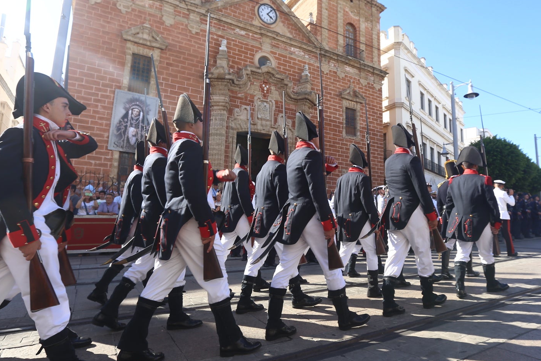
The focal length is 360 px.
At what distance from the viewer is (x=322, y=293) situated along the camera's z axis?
532 cm

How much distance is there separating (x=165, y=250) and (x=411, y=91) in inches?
1077

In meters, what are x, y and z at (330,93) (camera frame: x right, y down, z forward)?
(3.32, -4.77, 19.10)

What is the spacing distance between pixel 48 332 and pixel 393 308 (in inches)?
132

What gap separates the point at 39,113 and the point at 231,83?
13.3 meters

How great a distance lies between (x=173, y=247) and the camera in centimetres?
319

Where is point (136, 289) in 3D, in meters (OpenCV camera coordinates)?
(-2.13, 1.74, 5.94)

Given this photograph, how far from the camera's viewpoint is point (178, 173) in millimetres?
3219

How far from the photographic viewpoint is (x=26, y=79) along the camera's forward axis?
273cm

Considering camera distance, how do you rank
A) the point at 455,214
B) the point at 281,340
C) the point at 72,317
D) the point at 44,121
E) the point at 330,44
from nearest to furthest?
1. the point at 44,121
2. the point at 281,340
3. the point at 72,317
4. the point at 455,214
5. the point at 330,44

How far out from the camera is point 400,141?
4688 mm

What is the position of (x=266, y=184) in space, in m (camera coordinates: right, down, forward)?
(-0.05, 0.05, 4.95)

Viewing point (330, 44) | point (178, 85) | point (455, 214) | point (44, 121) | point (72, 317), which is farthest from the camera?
point (330, 44)

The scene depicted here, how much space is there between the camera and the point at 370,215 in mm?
5093

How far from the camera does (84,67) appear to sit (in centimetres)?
1356

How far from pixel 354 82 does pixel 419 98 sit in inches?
411

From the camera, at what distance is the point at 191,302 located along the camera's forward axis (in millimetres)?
5062

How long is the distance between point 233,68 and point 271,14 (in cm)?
401

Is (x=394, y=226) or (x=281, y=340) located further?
(x=394, y=226)

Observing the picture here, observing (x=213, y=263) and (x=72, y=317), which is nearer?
(x=213, y=263)

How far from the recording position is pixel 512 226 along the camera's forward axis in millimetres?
13841

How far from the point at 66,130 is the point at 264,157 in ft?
51.2

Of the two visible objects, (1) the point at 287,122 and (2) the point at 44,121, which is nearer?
(2) the point at 44,121
